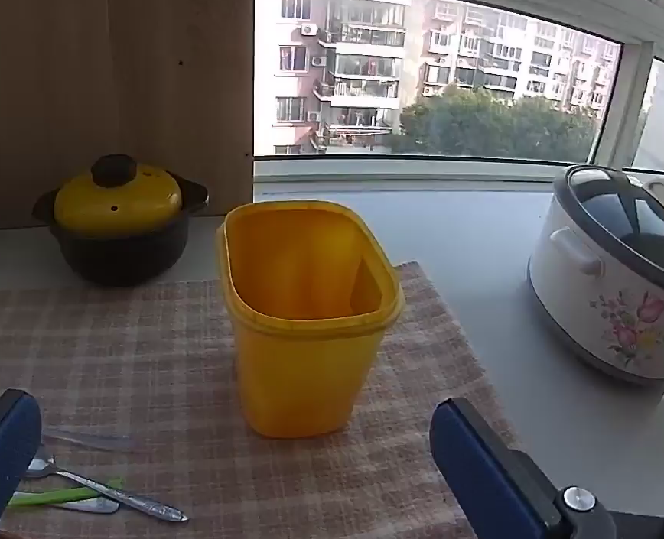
Of the two, the spot at column 532, row 133 and the spot at column 149, row 172, the farther is the spot at column 532, row 133.
The image puts the spot at column 613, row 56 at a depth of 776 mm.
The z-distance from the camera to the spot at column 320, row 264 is 412 mm.
